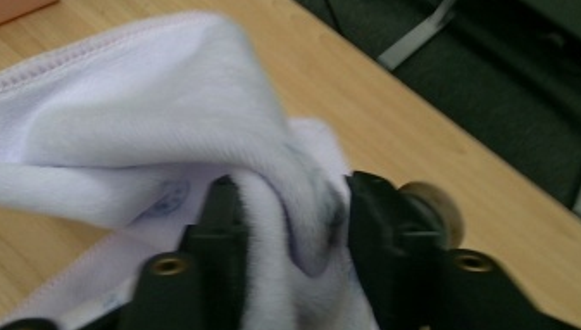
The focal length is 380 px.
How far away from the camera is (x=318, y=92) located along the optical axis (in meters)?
0.268

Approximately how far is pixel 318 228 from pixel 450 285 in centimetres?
4.6

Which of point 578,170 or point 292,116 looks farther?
point 578,170

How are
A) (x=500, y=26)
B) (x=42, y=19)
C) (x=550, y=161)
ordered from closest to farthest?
(x=42, y=19) < (x=550, y=161) < (x=500, y=26)

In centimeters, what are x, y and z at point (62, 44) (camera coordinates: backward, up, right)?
(-22.8, 7.6, -14.3)

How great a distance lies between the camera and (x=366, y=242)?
0.279 feet

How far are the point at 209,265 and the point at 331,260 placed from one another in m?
0.049

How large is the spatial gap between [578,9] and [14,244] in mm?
1607

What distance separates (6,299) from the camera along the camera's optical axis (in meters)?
0.153

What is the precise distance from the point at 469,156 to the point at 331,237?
0.205 meters

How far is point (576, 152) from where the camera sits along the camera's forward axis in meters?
1.405

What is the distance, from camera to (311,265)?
4.16 inches

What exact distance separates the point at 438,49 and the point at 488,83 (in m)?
0.225

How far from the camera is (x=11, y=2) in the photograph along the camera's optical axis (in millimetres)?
215

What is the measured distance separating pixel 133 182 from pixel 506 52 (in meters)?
1.795

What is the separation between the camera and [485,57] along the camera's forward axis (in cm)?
153.2

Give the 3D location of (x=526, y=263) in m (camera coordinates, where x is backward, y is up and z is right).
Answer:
(-0.246, -0.063, 0.150)

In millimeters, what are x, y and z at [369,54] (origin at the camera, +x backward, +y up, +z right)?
(-1339, 384, 274)

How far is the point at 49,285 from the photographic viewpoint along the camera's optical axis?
0.526ft

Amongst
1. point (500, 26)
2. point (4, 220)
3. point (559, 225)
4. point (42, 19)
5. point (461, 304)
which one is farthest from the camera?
point (500, 26)

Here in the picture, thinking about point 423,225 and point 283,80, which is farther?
point 283,80

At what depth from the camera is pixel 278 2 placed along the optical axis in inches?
12.02

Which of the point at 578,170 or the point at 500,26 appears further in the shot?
the point at 500,26
